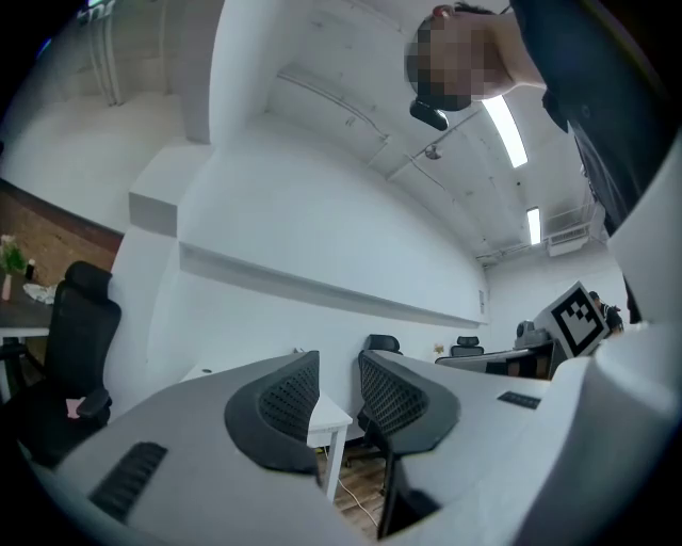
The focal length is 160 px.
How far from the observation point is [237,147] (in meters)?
1.019

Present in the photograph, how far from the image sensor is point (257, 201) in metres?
1.050

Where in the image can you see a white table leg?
[333, 459]

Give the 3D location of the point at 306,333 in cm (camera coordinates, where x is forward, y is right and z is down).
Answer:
(118.9, -28.0, 47.7)

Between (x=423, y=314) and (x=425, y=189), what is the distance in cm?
183.9

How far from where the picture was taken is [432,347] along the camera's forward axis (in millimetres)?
2019

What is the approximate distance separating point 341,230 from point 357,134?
1.216 meters

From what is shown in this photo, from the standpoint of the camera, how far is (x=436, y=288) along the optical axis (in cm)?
207.1

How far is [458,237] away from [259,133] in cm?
390.0

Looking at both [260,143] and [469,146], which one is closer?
[260,143]

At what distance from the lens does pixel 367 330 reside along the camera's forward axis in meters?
1.497

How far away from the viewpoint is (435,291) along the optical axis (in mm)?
2036

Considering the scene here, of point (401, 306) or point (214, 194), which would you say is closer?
point (214, 194)

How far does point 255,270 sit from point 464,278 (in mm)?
3556

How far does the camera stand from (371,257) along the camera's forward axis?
1.510 metres

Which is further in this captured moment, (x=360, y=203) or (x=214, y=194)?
(x=360, y=203)

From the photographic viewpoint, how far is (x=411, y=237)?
6.539ft

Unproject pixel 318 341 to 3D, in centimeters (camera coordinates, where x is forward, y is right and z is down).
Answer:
(122.2, -19.5, 56.1)
